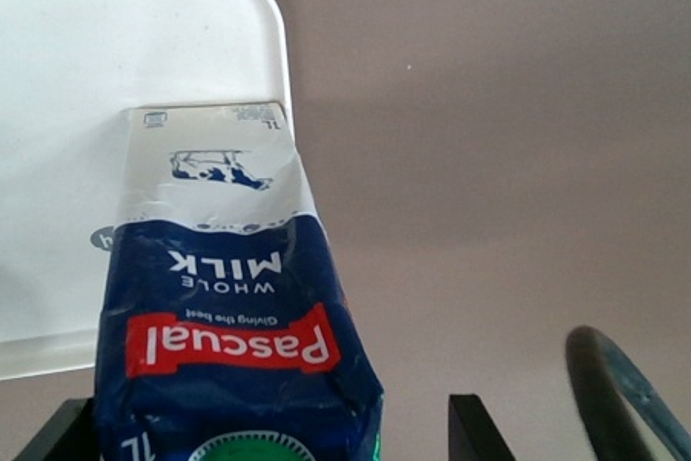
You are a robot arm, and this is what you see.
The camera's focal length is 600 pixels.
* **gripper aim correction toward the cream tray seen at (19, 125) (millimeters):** left by 133 / up by 75
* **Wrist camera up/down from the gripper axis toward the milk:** up
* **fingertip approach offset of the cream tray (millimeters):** 141
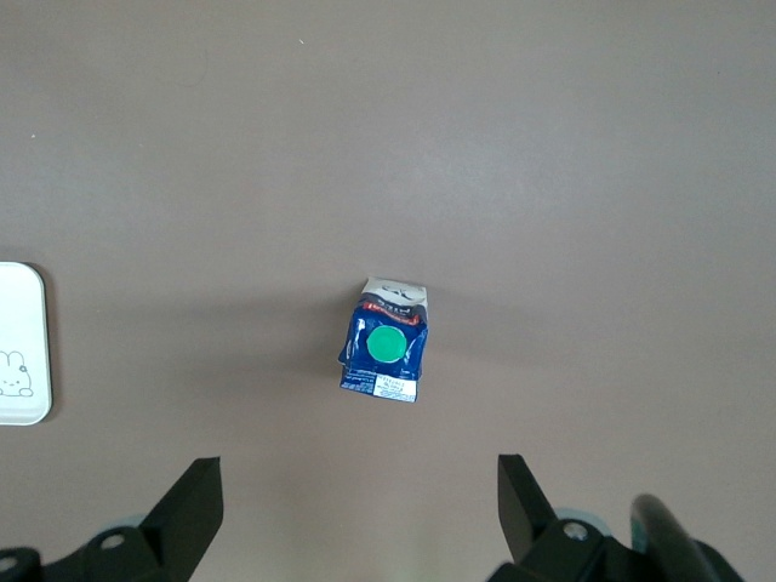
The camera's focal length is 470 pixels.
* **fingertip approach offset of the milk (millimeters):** 247
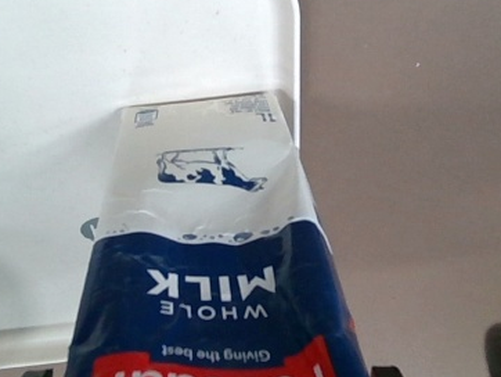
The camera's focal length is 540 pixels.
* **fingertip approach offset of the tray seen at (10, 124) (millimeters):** 105
